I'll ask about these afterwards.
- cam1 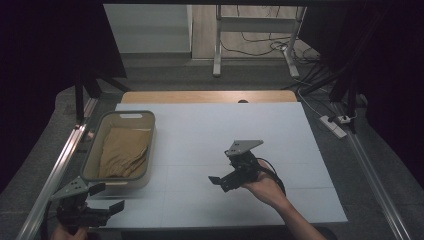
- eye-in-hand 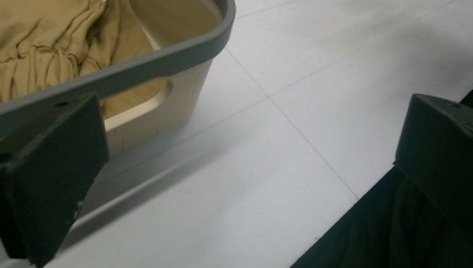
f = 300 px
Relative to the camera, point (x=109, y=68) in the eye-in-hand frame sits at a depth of 5 in.
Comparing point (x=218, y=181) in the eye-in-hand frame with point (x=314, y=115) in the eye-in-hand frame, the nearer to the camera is point (x=218, y=181) in the eye-in-hand frame.
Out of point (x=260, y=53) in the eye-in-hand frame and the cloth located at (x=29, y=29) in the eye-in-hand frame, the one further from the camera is point (x=260, y=53) in the eye-in-hand frame.
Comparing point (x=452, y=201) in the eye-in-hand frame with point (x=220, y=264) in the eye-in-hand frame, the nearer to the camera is point (x=452, y=201) in the eye-in-hand frame.
